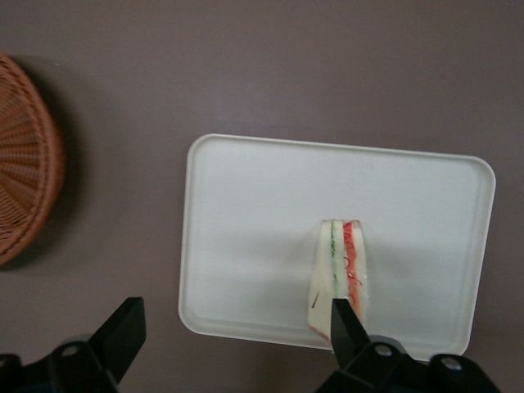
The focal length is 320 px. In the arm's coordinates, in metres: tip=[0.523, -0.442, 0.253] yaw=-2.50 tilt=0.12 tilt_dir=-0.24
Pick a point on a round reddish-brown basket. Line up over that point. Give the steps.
Round reddish-brown basket: at (31, 151)
Spot straight below the gripper: (268, 227)
Gap right in the image ≈ -0.307 m
Gap up in the image ≈ 0.099 m
Image right, in the arm's axes = (cos(yaw), sin(yaw)) = (cos(-2.50), sin(-2.50)) = (-0.801, -0.598)
Image up, in the arm's axes = (-sin(yaw), cos(yaw)) = (0.598, -0.801)
Move = gap right × image right + gap up × image up = -0.307 × (-0.801, -0.598) + 0.099 × (0.598, -0.801) = (0.305, 0.104) m
Goal = tip + move = (0.523, -0.442) + (0.305, 0.104) = (0.828, -0.338) m
Length of the move = √(0.305² + 0.104²) = 0.322 m
Lined up before moving (within 0.02 m)? 0.322 ≥ 0.02, so no
